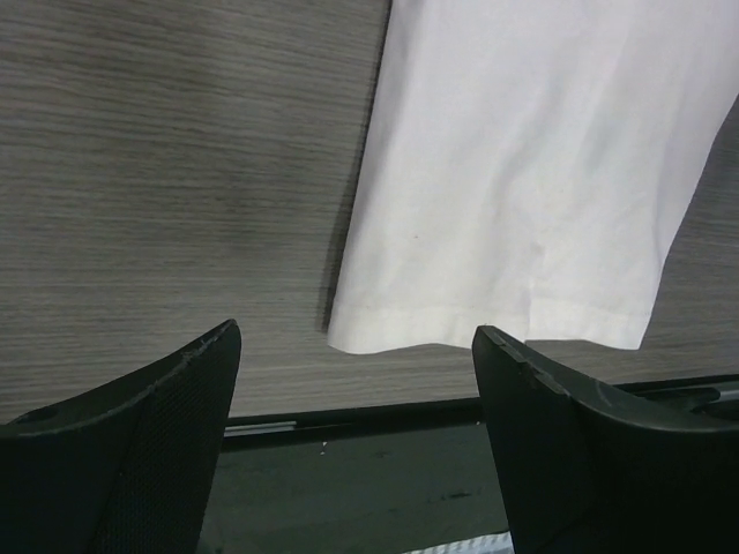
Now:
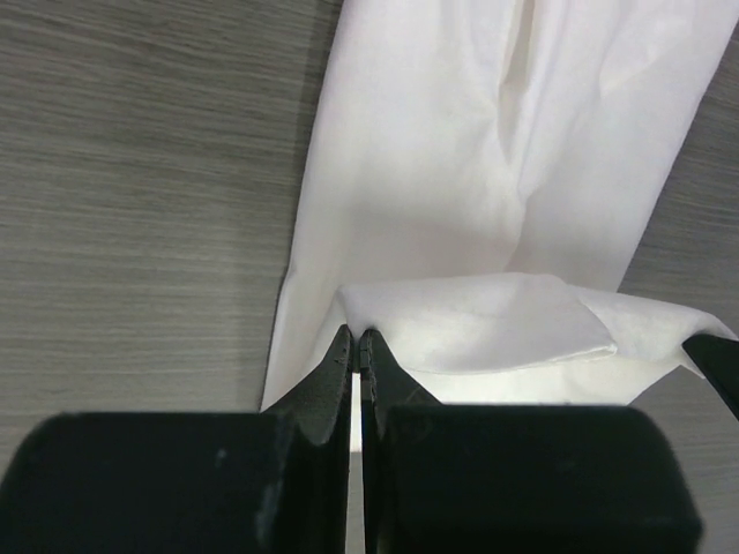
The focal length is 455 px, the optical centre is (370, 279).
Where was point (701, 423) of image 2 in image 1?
out of view
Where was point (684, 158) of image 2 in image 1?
out of view
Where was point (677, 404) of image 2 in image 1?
out of view
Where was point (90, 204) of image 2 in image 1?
out of view
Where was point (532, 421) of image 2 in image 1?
on the gripper
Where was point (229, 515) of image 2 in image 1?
on the gripper
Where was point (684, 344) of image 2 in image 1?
out of view
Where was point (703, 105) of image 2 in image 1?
out of view
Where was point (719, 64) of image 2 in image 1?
out of view
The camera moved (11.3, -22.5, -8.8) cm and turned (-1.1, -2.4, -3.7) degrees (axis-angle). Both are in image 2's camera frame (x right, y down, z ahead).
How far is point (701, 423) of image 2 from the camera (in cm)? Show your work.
Same point in image 1: out of view, so can't triangulate
Depth ≈ 41.7 cm
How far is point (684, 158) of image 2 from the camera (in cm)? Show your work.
Same point in image 1: out of view, so can't triangulate
Depth ≈ 29.6 cm
